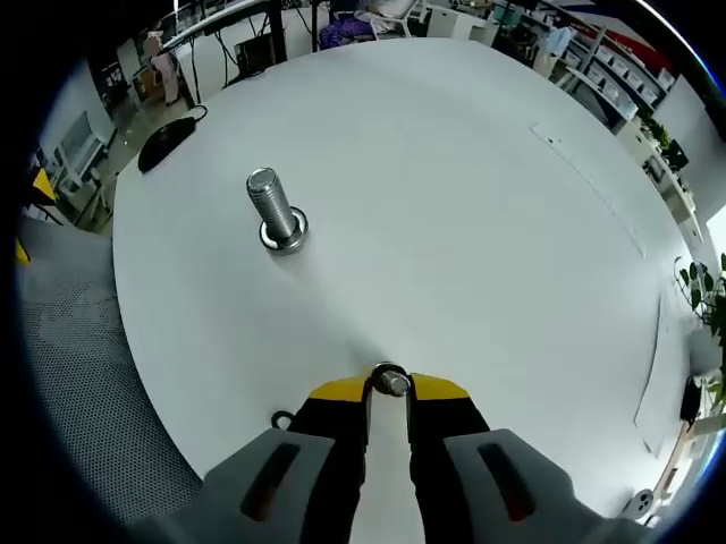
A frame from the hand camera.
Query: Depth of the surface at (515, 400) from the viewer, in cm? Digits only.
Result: 13.5
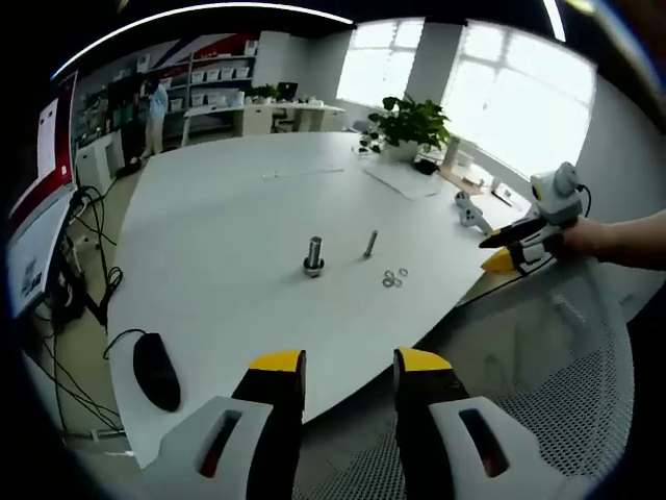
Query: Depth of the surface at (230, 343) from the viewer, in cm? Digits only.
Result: 24.6
